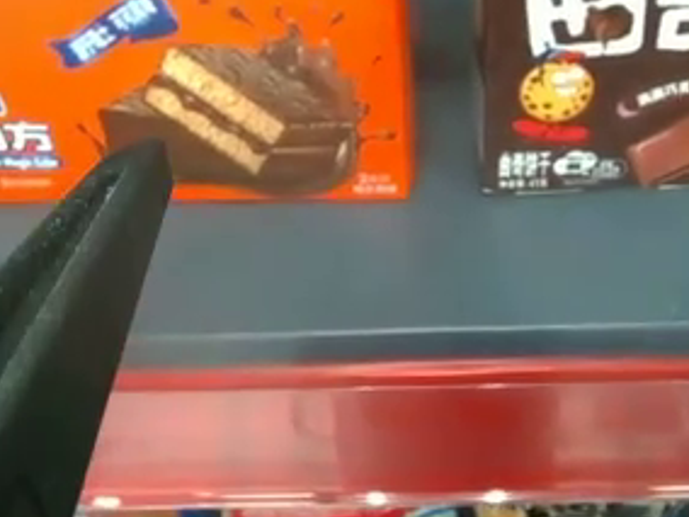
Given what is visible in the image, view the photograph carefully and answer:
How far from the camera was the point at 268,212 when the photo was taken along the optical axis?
258mm

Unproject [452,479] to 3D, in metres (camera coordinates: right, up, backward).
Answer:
(0.030, -0.060, -0.217)

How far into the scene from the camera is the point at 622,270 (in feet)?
0.739

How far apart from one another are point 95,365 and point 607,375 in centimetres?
14.5

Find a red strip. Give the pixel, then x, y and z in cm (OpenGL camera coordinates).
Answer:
[416,428], at (1.9, -4.5, -21.4)

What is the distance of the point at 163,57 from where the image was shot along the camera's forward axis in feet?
0.743

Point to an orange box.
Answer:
(100, 27)

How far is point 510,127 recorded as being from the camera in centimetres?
23.5

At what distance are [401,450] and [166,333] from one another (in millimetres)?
72

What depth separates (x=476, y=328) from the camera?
0.704 feet

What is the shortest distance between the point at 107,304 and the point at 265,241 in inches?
5.64

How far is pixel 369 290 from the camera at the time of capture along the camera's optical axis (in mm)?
229

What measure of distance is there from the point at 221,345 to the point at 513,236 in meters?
0.092

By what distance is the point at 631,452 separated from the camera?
0.691 feet

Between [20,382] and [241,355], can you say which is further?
[241,355]

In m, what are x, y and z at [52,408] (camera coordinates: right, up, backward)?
(-0.032, -0.016, -0.090)

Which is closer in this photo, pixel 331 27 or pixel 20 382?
pixel 20 382

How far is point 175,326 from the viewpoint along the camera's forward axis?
0.226 meters

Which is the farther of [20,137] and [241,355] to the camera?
[20,137]
